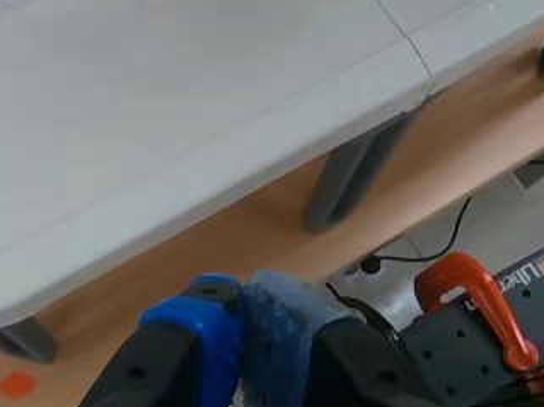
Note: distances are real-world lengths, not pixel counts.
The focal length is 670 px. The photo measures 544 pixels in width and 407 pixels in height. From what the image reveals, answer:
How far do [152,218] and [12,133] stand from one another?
0.249 feet

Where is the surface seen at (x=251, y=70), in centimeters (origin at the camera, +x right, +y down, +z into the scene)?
(-1.1, -6.1, 32.2)

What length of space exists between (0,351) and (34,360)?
32 millimetres

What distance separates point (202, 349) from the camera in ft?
0.349

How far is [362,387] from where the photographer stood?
0.090m

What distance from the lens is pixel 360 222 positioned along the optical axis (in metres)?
0.540

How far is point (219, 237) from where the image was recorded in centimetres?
52.1

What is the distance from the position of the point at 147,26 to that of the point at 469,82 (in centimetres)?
35.1

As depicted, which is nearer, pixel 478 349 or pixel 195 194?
pixel 195 194

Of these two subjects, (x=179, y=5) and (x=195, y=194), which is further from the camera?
(x=179, y=5)

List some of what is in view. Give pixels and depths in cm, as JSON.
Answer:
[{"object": "orange clamp", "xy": [500, 317], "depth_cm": 48.8}]

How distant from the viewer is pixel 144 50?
1.051 ft

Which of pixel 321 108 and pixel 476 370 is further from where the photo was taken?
pixel 476 370

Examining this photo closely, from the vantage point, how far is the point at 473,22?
34.4 centimetres

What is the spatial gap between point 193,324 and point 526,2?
0.302 meters

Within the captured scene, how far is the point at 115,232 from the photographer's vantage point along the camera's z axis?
28.5 cm

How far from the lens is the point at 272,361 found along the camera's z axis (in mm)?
116

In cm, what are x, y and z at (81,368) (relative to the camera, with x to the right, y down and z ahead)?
(-14.1, 12.2, 47.5)
